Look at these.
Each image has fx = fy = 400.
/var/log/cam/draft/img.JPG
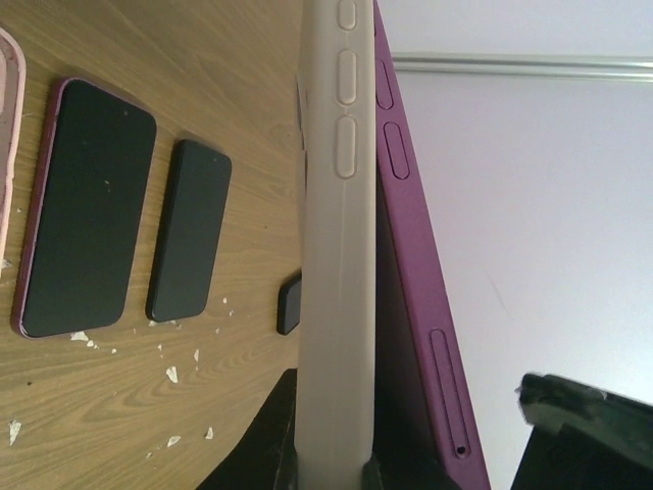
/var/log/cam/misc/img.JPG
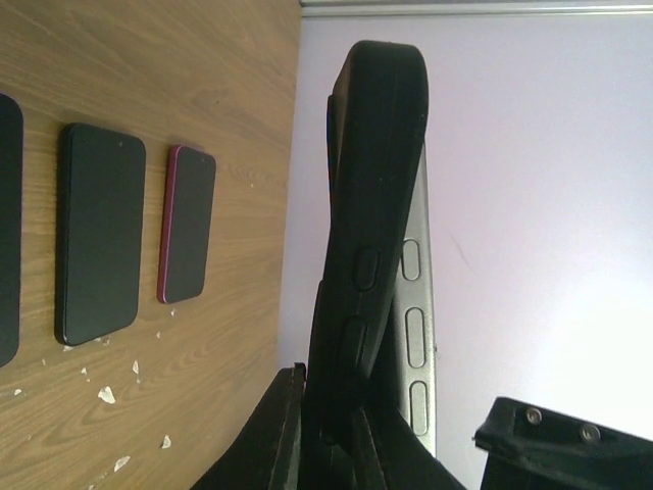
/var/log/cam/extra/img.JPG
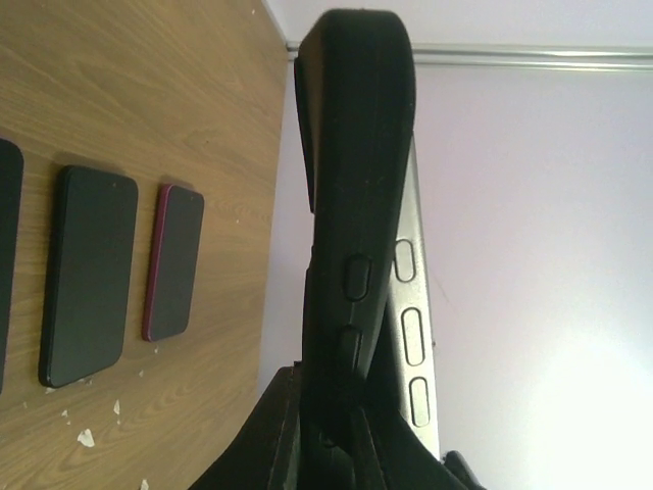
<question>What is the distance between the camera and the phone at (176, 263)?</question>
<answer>The phone at (176, 263) has a depth from the camera of 15 inches.</answer>
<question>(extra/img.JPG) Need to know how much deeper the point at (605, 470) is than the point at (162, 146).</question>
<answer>The difference in camera distance, the point at (605, 470) minus the point at (162, 146), is 12 inches.</answer>
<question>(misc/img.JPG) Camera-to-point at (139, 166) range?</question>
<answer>In camera coordinates, the point at (139, 166) has a depth of 12 inches.</answer>
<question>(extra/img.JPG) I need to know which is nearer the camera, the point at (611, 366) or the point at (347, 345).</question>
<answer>Depth-wise, of the point at (611, 366) and the point at (347, 345), the nearer is the point at (347, 345).</answer>
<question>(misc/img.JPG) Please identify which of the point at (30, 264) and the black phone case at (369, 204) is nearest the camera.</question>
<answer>Of the point at (30, 264) and the black phone case at (369, 204), the camera is closer to the black phone case at (369, 204).</answer>
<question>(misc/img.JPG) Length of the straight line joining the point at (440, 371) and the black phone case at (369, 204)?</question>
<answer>Straight-line distance, the point at (440, 371) to the black phone case at (369, 204): 29 inches.</answer>
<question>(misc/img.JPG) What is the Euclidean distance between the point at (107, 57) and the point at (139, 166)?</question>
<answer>Going straight from the point at (107, 57) to the point at (139, 166) covers 3 inches.</answer>
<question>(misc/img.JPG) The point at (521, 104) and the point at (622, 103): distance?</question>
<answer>Measured in 3D, the distance from the point at (521, 104) to the point at (622, 103) is 6 inches.</answer>
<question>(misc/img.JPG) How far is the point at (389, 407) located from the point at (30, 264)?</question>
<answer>The real-world distance between the point at (389, 407) and the point at (30, 264) is approximately 10 inches.</answer>
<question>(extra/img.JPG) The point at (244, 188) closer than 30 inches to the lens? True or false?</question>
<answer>True.</answer>
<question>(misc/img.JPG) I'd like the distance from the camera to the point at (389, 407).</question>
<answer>Seen from the camera, the point at (389, 407) lies at a depth of 3 inches.</answer>
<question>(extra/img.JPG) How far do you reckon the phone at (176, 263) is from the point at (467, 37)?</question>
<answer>The actual distance between the phone at (176, 263) and the point at (467, 37) is close to 24 inches.</answer>
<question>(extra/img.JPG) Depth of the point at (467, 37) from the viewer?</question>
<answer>The point at (467, 37) has a depth from the camera of 26 inches.</answer>
